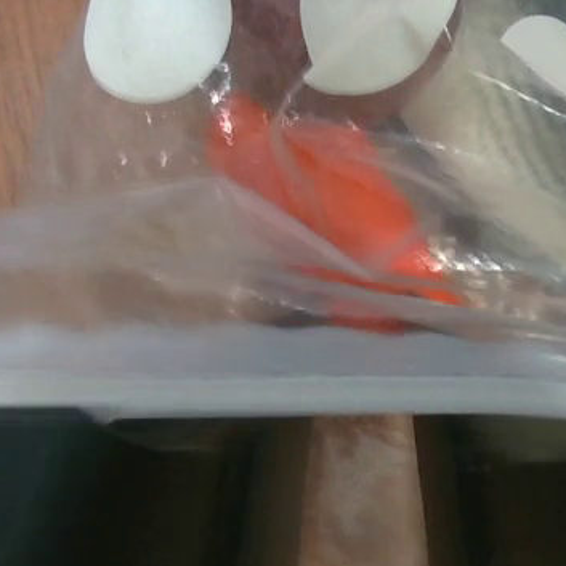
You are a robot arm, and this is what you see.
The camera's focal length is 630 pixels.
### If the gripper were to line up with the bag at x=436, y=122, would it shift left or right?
From what I can see, right.

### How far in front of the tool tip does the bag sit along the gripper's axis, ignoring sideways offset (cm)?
0.8 centimeters in the pointing direction.

